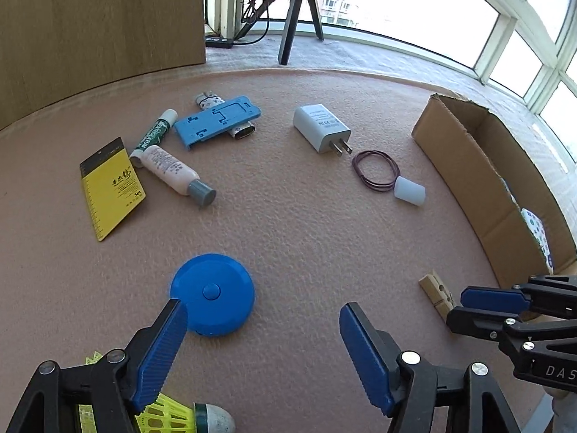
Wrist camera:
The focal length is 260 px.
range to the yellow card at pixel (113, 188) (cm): 18
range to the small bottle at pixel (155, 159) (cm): 19
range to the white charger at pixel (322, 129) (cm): 21
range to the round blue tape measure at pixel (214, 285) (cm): 15
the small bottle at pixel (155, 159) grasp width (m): 0.02
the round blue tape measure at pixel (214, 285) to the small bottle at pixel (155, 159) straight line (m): 0.11
